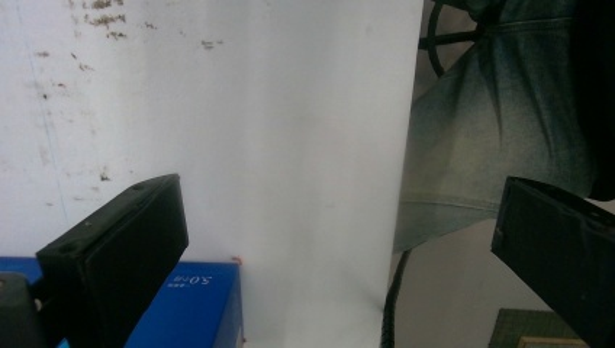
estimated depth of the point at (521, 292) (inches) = 42.0
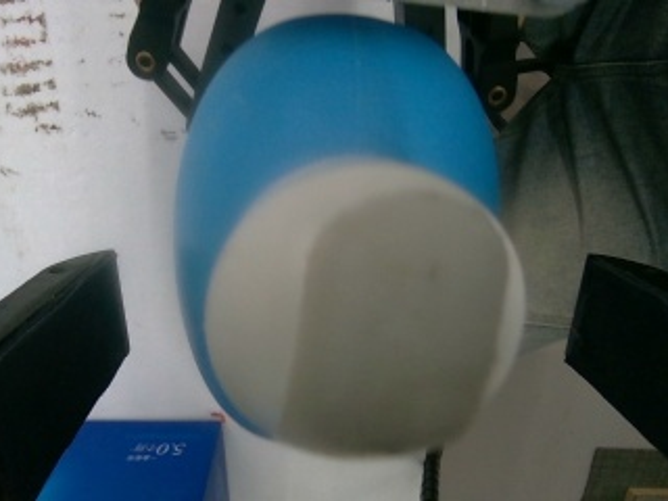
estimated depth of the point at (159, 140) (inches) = 9.7
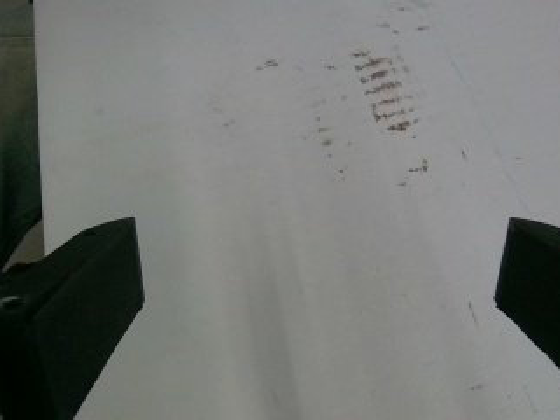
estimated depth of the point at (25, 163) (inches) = 16.0
